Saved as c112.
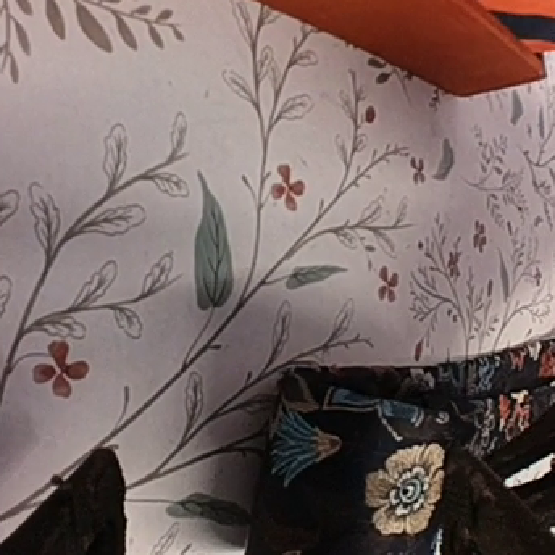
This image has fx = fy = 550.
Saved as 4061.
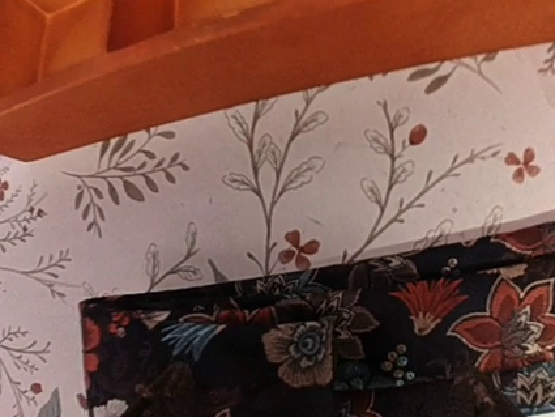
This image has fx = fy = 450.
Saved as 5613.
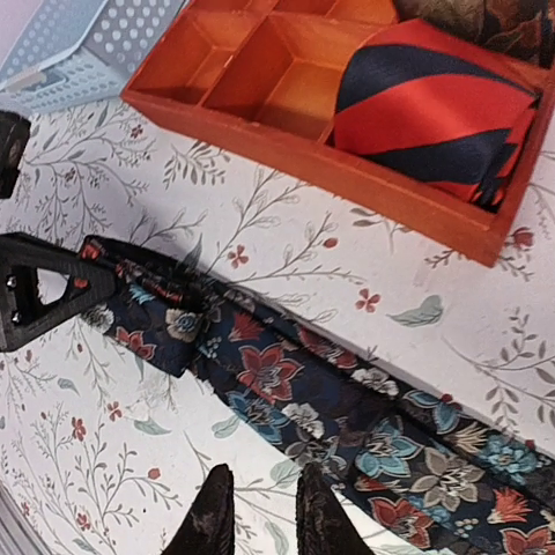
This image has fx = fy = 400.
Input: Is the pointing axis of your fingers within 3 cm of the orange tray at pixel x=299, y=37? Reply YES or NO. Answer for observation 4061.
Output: NO.
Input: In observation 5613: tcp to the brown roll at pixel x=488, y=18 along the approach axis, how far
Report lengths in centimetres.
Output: 9.5 cm.
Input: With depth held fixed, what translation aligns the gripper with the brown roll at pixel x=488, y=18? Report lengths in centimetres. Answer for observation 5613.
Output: About 9.7 cm to the right and 13.3 cm up.
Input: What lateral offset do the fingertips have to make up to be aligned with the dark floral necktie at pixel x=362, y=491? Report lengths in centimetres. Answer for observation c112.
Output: Estimate: 1.7 cm to the right.
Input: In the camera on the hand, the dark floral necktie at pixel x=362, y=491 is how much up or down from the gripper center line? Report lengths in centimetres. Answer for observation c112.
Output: Estimate: 1.9 cm down.
